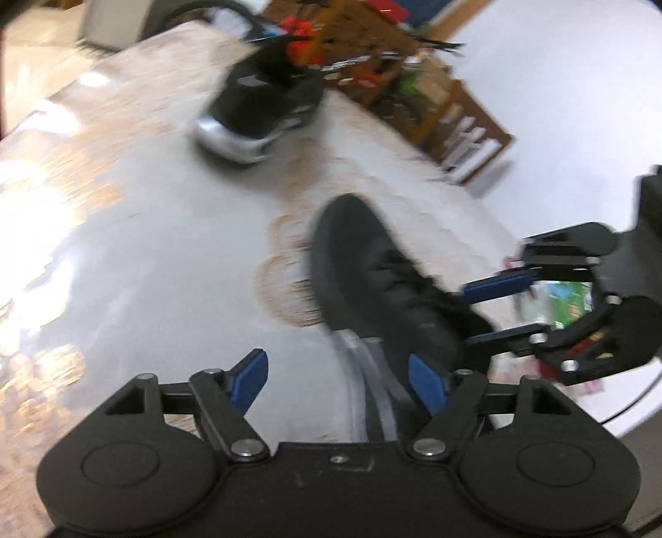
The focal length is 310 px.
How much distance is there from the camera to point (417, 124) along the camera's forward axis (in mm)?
1445

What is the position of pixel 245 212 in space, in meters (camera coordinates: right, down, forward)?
(-0.090, -0.069, 0.284)

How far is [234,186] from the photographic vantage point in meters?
0.289

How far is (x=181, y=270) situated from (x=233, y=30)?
1.546 m

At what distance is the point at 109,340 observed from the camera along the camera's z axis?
6.38 inches

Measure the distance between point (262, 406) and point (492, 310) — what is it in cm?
46.7

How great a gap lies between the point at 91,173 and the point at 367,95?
3.973 feet

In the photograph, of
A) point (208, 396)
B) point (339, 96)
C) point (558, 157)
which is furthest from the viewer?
point (558, 157)

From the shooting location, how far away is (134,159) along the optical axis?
0.743 feet

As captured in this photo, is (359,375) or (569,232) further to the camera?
(359,375)

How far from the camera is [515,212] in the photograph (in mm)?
1185

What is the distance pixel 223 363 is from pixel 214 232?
11.4cm

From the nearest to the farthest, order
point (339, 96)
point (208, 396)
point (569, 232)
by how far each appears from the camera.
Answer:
1. point (208, 396)
2. point (569, 232)
3. point (339, 96)

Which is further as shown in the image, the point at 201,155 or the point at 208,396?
the point at 201,155

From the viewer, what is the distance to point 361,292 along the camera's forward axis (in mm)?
243

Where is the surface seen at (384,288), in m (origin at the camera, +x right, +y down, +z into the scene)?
(0.034, 0.004, 0.236)

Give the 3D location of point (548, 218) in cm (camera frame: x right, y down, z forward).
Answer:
(85.8, -26.8, 103.4)

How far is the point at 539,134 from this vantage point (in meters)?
1.122

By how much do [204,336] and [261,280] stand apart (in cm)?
7.4

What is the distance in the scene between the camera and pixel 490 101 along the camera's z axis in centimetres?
141.4

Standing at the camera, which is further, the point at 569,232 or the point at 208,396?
the point at 569,232

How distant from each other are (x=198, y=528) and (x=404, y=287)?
21.8 centimetres

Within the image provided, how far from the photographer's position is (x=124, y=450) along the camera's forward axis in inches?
1.79
